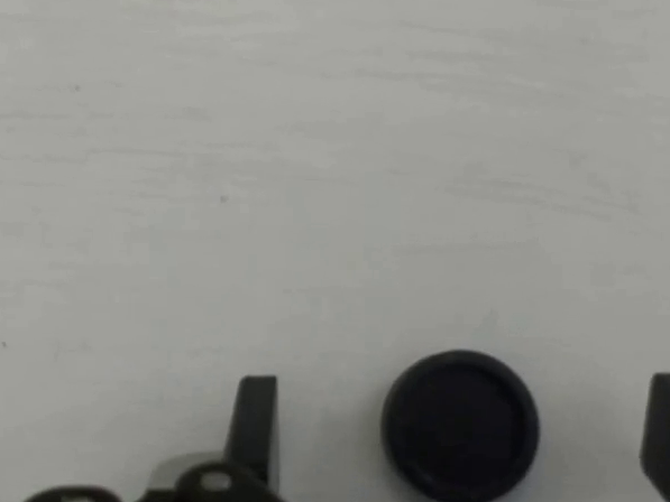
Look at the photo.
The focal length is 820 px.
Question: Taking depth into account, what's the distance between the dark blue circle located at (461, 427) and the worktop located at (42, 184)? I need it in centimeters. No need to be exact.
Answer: Approx. 10 centimeters.

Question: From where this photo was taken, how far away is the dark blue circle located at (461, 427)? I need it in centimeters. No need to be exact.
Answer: Approx. 16 centimeters.

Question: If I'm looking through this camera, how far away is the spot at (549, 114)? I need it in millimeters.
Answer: Approx. 189 millimeters.

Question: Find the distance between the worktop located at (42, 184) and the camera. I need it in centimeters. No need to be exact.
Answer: Approx. 17 centimeters.

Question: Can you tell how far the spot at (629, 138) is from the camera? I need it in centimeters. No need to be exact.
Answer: Approx. 19 centimeters.

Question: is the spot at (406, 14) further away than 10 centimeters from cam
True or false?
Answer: True.

